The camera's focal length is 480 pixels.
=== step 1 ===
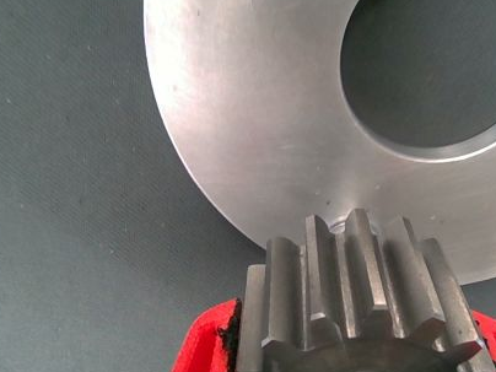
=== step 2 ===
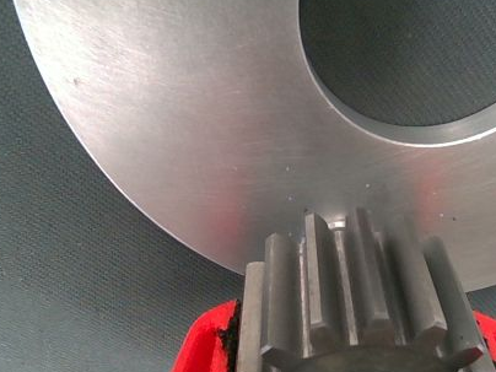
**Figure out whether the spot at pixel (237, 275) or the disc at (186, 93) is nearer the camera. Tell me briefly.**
It's the disc at (186, 93).

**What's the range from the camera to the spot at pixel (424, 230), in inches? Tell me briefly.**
3.8 inches, roughly.

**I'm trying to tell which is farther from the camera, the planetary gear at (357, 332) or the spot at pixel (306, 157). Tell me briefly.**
The spot at pixel (306, 157).

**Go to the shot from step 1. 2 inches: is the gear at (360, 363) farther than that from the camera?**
Yep

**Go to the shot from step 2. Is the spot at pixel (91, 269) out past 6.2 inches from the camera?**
Nope

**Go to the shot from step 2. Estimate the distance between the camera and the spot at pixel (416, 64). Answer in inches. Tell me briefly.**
Roughly 3.4 inches.

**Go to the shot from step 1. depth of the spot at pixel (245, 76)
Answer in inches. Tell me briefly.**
4.4 inches, roughly.

